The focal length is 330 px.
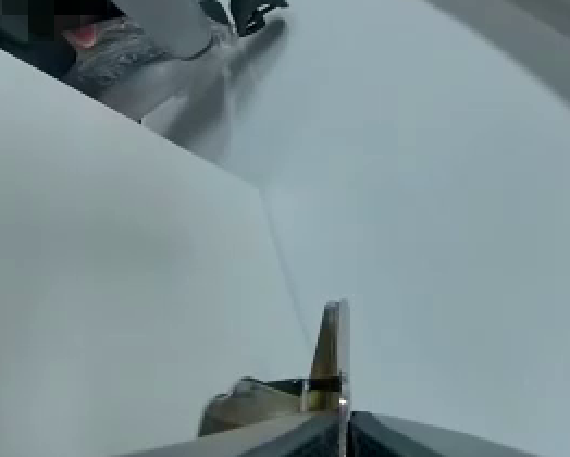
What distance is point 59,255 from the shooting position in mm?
342

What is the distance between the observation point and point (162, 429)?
29.7cm

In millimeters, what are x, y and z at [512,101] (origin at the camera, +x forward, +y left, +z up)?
(418, -342, 207)

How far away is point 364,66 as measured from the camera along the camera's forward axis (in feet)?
2.24

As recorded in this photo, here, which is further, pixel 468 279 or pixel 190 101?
pixel 190 101

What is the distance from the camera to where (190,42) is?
152 millimetres

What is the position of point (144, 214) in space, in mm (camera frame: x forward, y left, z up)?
(472, 201, 21)

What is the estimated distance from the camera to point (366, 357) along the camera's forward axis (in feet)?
1.51

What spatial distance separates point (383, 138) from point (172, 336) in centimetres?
47.0

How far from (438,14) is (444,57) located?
145mm

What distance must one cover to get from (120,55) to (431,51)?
2.748ft

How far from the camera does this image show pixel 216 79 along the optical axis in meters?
1.26

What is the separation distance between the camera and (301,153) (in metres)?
0.73

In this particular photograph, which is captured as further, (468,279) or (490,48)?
(490,48)

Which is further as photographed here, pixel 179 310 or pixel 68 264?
pixel 179 310

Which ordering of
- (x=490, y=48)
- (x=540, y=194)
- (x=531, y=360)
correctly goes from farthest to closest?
1. (x=490, y=48)
2. (x=540, y=194)
3. (x=531, y=360)

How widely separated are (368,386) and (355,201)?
12.30 inches

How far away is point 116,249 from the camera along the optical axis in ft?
1.32

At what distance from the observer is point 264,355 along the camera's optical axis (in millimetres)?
457

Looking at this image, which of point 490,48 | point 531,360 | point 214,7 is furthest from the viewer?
point 214,7

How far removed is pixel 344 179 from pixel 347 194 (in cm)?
3.5

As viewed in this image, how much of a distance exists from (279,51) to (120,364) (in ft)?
3.20

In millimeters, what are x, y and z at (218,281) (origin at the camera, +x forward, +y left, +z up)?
(494, 100, -78)
